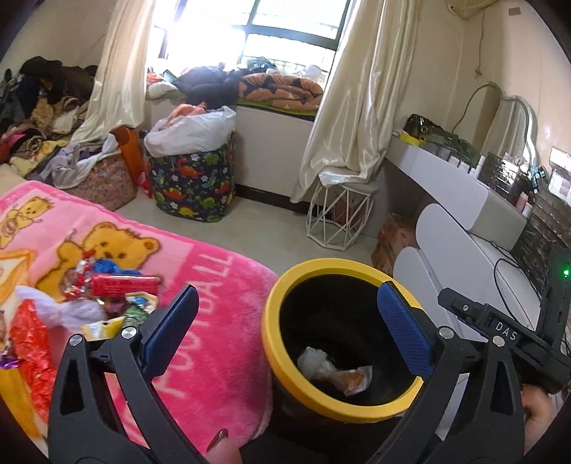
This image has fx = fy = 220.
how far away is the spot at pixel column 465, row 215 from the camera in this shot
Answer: 47.9 cm
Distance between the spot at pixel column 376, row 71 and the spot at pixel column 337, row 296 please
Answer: 108.5 cm
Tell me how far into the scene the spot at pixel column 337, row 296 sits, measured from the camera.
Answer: 38.6 cm
